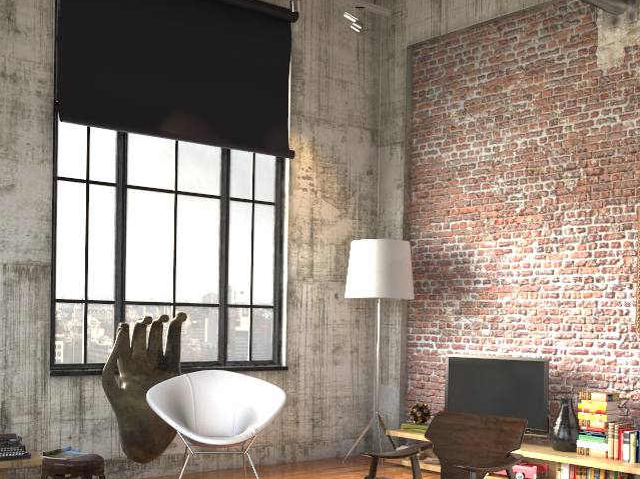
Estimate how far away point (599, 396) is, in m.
7.37
